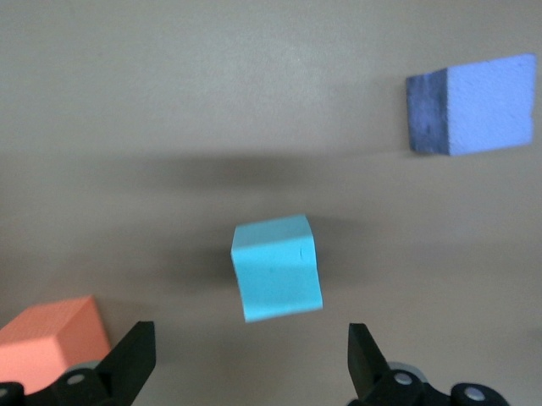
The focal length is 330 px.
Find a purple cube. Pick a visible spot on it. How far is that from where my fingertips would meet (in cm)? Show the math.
Where the fingertips would meet: pixel (253, 330), depth ≈ 16.4 cm
Purple cube: pixel (471, 103), depth ≈ 21.8 cm
Forward = object depth - fingertip depth = 21.8 - 16.4 = 5.4 cm
Right of the fingertips ≈ 14.3 cm
Down from the fingertips ≈ -13.1 cm
Distance = √(forward² + right² + down²) = √(5.4² + 14.3² + (-13.1)²) = 20.1 cm
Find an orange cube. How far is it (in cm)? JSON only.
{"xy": [52, 337], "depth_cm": 24.7}
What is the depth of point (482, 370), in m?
0.35
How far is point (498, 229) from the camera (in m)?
0.31
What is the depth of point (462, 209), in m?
0.30
